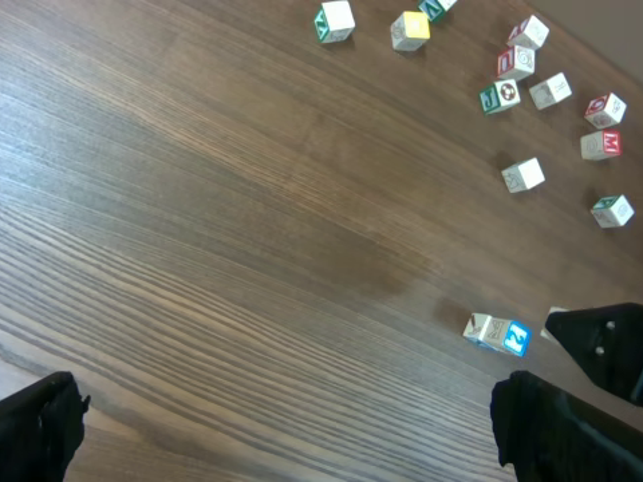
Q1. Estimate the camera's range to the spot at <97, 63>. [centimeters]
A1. about 40 cm

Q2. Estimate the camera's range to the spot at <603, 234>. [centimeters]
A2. about 60 cm

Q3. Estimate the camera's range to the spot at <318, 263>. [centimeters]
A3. about 46 cm

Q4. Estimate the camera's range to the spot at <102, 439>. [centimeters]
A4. about 37 cm

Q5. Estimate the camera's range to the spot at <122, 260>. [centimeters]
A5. about 39 cm

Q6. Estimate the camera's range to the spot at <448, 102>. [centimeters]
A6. about 53 cm

